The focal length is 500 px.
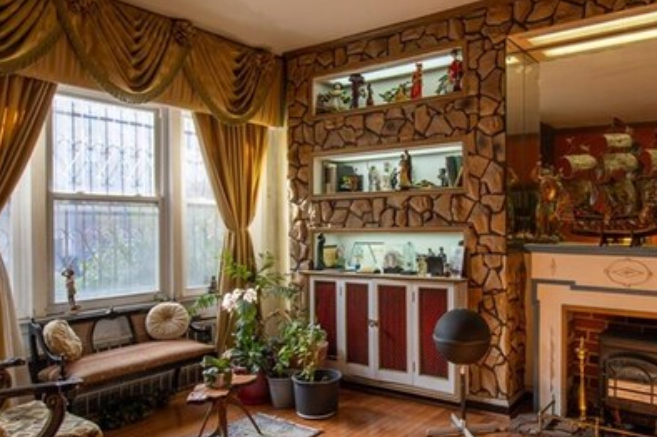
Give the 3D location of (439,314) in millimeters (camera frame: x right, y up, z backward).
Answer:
(876, -752, -3836)

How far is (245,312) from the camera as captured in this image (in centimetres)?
432

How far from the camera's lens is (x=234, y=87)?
468cm

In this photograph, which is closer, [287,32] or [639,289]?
[639,289]

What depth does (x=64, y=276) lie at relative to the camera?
4.01m

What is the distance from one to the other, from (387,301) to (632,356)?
6.07 feet

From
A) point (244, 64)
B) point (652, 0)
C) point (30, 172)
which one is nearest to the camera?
point (652, 0)

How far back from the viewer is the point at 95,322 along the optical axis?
13.5 feet

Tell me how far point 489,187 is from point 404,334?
1366 mm

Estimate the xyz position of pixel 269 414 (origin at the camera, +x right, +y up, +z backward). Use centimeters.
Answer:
(-43, -149, -384)

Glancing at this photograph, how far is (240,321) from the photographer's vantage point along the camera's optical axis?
4.27 meters

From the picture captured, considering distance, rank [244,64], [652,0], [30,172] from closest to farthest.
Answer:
[652,0]
[30,172]
[244,64]

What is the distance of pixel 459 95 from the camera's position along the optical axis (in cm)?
386

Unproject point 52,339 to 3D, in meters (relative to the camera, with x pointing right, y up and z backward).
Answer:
(-1.79, -0.80, -3.54)

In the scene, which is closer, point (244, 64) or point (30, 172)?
point (30, 172)

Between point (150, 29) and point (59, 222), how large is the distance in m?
1.63

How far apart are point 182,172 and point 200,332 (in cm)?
146

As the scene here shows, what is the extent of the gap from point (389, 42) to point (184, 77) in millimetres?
1713

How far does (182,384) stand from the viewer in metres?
4.55

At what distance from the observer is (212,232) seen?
5.05 meters

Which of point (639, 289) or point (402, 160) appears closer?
point (639, 289)

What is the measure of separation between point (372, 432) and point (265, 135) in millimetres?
3040

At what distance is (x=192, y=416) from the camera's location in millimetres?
3927
